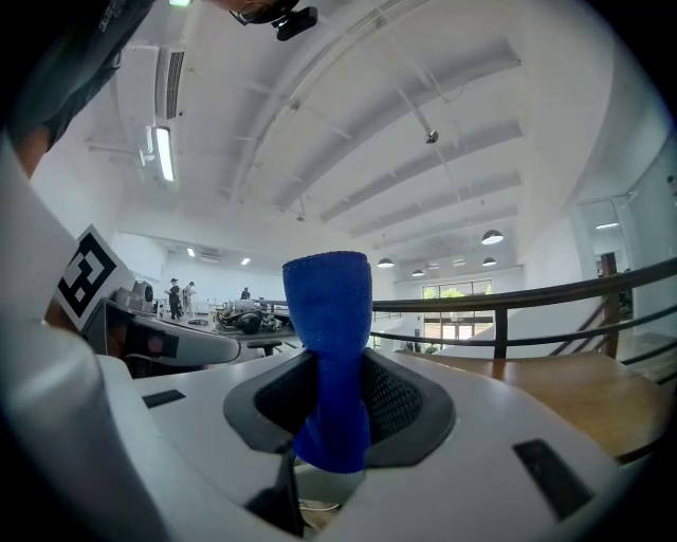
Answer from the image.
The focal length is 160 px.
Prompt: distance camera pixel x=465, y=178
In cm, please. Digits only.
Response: 279.8

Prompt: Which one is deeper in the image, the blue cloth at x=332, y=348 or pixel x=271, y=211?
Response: pixel x=271, y=211

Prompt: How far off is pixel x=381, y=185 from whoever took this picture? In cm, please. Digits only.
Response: 348.3

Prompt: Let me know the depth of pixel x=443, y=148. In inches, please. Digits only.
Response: 91.0

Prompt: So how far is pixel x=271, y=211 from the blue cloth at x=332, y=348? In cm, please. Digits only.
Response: 460.2

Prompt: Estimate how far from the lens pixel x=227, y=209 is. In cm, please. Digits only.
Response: 334.8

